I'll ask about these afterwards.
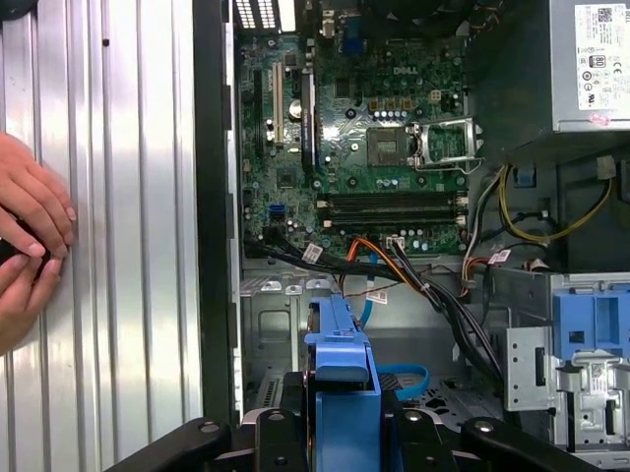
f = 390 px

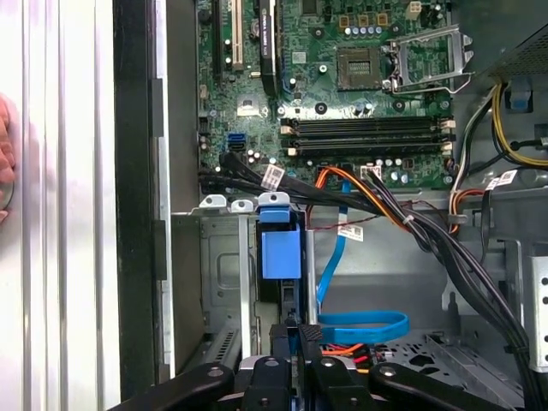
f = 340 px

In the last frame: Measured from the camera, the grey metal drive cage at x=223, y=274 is 34.6 centimeters away.
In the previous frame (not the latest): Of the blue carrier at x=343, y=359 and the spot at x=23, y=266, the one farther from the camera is the spot at x=23, y=266.
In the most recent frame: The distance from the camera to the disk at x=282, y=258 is 19.0 centimeters.
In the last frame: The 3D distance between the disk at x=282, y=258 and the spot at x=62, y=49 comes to 35.6 centimeters.
